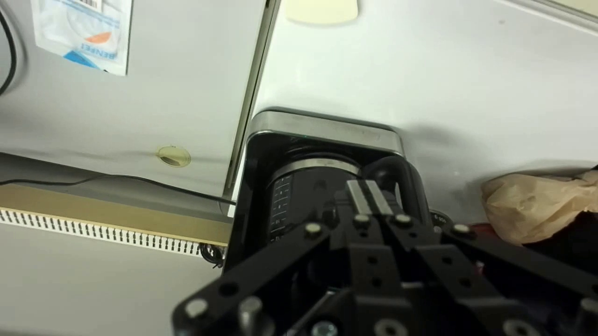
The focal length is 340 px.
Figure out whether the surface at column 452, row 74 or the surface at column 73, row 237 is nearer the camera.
the surface at column 452, row 74

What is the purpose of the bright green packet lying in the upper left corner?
The packet is mainly white and blue, not green.

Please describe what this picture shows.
A black robotic gripper is positioned over what appears to be a black coffee maker with a carafe, on a pale surface with a packet, a spiral-bound item and a crumpled brown item nearby.

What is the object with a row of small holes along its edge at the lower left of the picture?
It appears to be a spiral-bound notebook or pad.

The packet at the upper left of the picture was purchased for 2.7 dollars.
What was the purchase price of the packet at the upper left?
2.7 dollars

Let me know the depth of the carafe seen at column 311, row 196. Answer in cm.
37.4 cm

